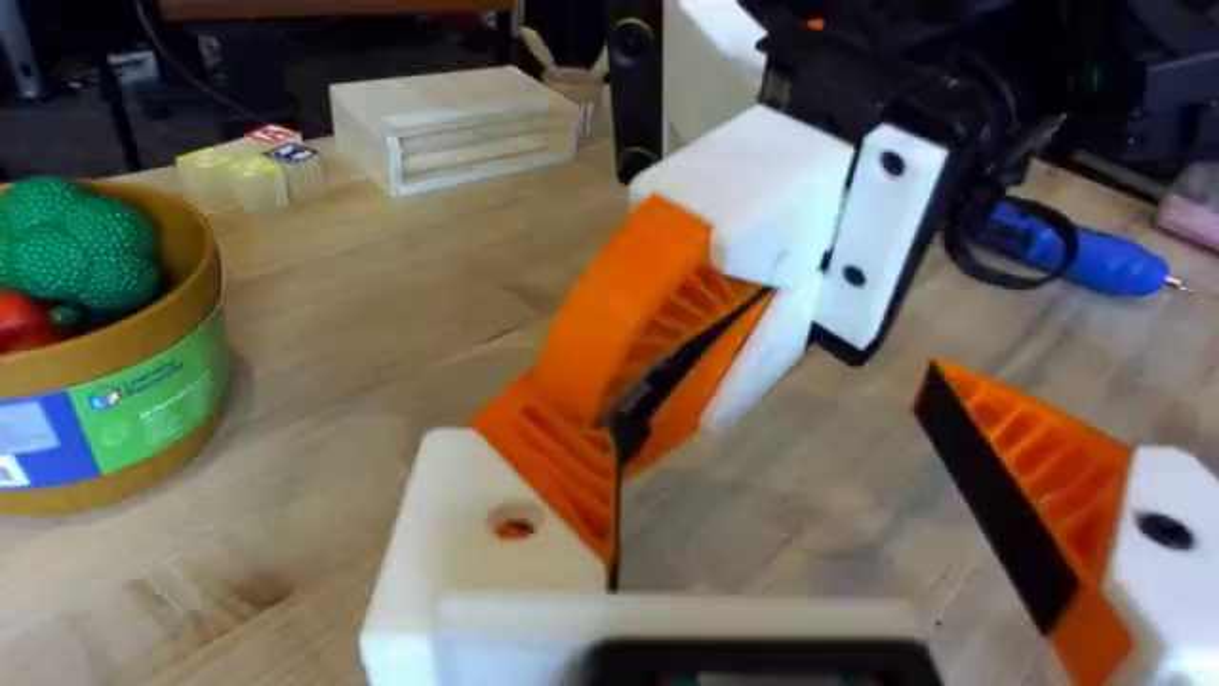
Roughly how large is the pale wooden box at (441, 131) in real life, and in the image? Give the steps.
Actual size ≈ 21.2 cm
Opposite edges: (338, 143), (577, 117)
Size in pixels = √((577 − 338)² + (143 − 117)²) = 240 px
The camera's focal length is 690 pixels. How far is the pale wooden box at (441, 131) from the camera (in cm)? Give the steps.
Distance from the camera = focal length × actual size / size in pixels = 690 × 21.2 / 240 = 61.0 cm
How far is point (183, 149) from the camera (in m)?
2.42
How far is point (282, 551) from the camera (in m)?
0.31
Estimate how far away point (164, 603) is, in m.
0.28
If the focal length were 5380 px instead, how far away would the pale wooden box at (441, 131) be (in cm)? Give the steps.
Distance from the camera = focal length × actual size / size in pixels = 5380 × 21.2 / 240 = 475.2 cm
